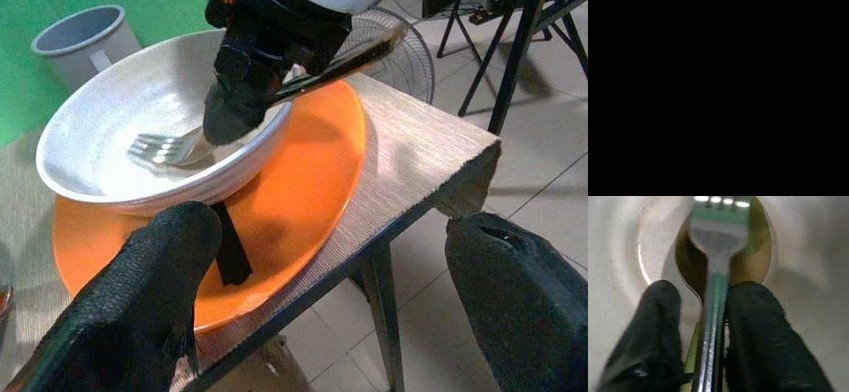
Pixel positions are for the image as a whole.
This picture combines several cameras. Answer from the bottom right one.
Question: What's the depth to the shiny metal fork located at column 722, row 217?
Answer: Estimated at 5.1 inches.

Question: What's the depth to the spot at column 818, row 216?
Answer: Estimated at 5.3 inches.

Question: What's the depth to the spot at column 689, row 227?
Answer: Estimated at 5.2 inches.

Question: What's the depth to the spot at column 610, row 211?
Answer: Estimated at 5.0 inches.

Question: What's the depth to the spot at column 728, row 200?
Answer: Estimated at 5.1 inches.

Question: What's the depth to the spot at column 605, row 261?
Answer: Estimated at 5.1 inches.

